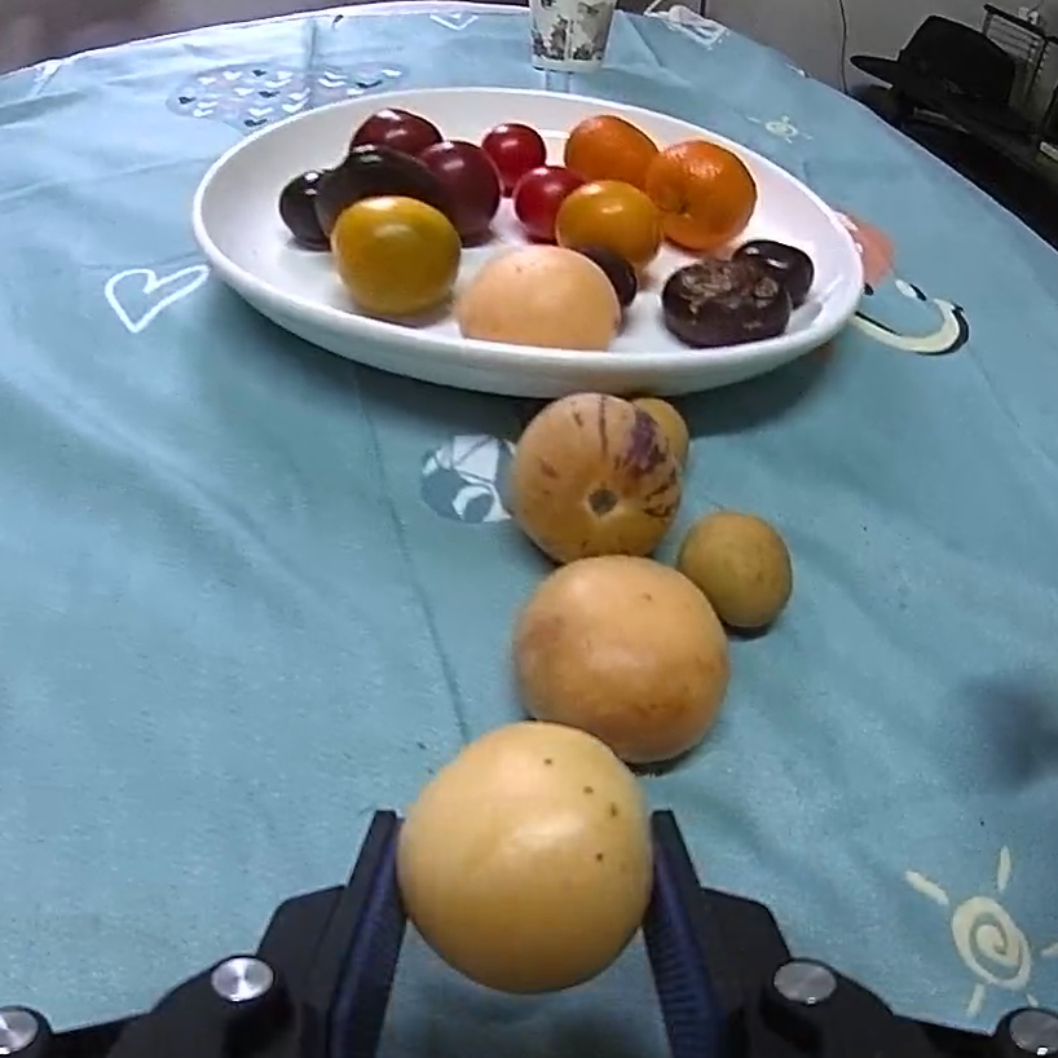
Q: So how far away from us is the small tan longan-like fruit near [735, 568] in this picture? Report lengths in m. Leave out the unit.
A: 0.178
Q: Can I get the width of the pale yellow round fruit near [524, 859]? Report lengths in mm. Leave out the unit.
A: 35
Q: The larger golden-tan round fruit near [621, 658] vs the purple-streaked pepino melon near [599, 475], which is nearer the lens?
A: larger golden-tan round fruit
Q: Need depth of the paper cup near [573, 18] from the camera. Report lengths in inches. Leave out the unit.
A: 17.4
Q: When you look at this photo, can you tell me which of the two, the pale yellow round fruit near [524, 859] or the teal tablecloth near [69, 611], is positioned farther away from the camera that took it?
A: teal tablecloth
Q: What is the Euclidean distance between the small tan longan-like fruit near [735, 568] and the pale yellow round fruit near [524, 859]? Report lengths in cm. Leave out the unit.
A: 10.5
